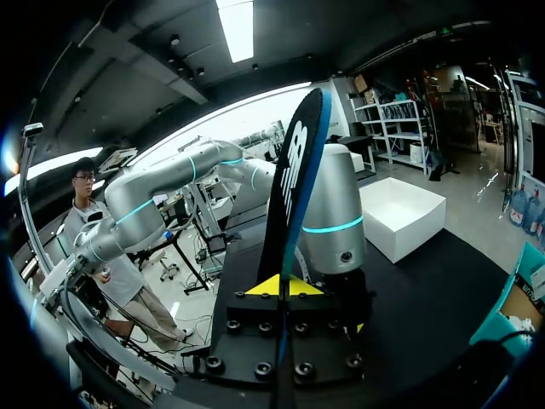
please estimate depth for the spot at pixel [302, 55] 341.3 cm
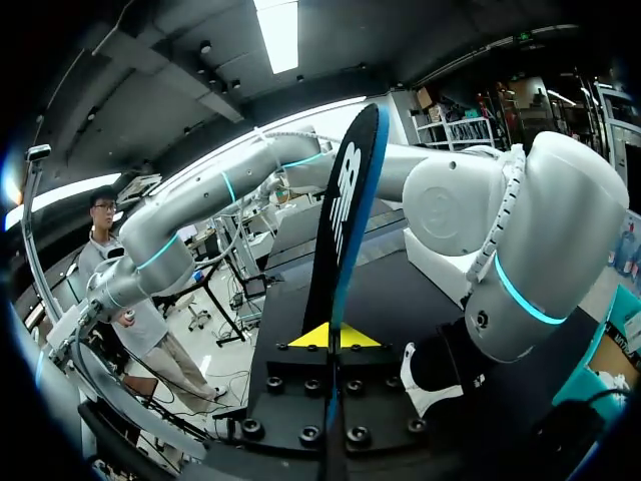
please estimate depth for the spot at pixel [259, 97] 366.1 cm
